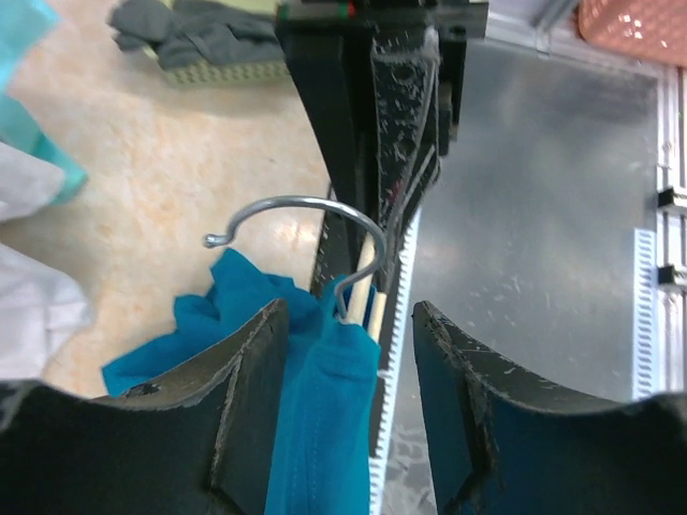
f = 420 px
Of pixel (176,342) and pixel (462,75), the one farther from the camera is pixel (176,342).
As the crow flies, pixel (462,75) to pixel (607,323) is 564 mm.
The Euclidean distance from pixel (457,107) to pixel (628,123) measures 652 mm.
